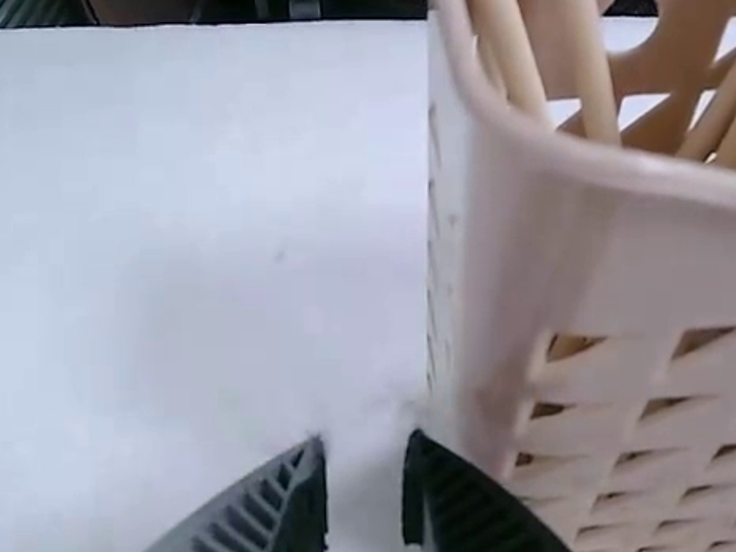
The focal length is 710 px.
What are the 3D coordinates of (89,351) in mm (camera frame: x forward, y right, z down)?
(257, -100, 27)

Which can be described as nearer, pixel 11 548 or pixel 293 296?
pixel 11 548

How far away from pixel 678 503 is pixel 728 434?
0.103ft

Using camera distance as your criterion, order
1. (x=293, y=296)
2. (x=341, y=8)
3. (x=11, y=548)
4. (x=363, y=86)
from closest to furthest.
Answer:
(x=11, y=548) → (x=293, y=296) → (x=363, y=86) → (x=341, y=8)

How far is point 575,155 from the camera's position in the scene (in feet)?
0.23

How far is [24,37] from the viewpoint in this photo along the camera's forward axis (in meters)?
0.40

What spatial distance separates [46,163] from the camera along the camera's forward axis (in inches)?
12.92

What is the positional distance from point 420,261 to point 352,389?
0.06m

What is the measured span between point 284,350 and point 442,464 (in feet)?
0.46

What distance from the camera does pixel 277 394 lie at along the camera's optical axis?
9.50 inches

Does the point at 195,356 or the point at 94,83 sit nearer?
the point at 195,356

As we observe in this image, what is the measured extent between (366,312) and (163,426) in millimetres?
82

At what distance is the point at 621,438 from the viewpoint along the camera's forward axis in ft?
0.38

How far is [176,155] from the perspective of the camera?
32.9 cm

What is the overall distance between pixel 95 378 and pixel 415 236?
0.13m

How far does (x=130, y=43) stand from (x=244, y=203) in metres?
0.15

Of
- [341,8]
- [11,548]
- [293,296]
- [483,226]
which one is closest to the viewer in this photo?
[483,226]

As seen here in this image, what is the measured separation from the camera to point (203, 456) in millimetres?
226

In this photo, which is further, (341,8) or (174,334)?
(341,8)

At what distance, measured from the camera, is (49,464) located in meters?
0.23

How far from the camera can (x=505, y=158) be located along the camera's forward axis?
0.08 metres

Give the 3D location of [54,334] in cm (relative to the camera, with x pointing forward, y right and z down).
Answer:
(26.3, -11.5, 2.2)

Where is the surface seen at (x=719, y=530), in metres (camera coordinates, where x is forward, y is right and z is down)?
(0.154, 0.077, 0.056)
